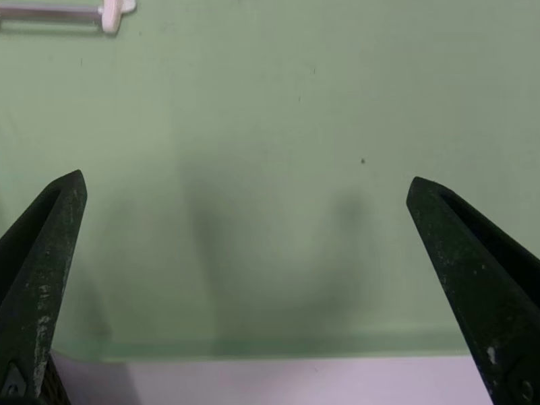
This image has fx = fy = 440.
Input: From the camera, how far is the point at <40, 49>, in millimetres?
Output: 172 mm
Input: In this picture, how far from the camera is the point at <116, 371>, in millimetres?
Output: 240 mm
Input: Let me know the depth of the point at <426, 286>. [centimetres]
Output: 19.4 cm
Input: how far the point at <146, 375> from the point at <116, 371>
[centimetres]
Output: 1.8 cm
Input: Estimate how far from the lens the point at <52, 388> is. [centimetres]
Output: 23.7 cm
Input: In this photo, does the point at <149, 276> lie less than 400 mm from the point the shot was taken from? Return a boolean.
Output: true
